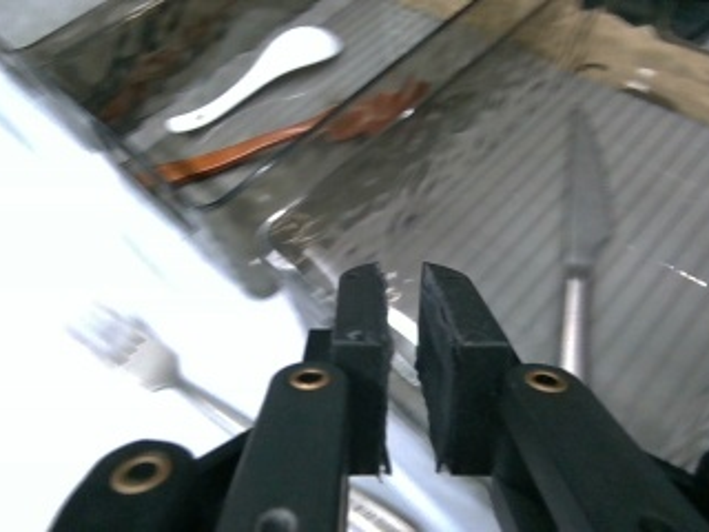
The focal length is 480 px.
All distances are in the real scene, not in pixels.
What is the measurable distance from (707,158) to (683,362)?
124 mm

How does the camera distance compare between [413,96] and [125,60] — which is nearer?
[413,96]

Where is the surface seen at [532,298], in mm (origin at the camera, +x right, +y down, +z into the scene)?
(84, 15, 227)

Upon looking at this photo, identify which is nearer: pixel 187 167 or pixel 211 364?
pixel 211 364

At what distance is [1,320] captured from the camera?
0.260 m

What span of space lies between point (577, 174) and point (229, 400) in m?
0.214

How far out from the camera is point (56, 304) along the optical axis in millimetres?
260

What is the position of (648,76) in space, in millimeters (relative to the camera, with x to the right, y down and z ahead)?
(174, -112, 285)

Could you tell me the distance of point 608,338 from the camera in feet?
0.702

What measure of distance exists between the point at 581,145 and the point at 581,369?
0.134m

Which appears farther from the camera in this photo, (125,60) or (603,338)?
(125,60)

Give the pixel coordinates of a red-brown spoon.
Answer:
(357, 118)

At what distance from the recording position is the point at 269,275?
0.236 metres

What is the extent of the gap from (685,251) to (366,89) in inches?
6.72

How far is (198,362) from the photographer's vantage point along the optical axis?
0.231m

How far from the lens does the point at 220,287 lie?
25.2cm

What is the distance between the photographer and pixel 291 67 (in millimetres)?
326

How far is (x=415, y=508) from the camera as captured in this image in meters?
0.186

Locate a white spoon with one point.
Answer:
[260, 72]

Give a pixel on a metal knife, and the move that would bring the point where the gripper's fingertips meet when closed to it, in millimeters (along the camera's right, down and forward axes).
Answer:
[581, 222], offset (107, -29, 132)

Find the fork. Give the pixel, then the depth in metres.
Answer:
[131, 342], 0.242 metres
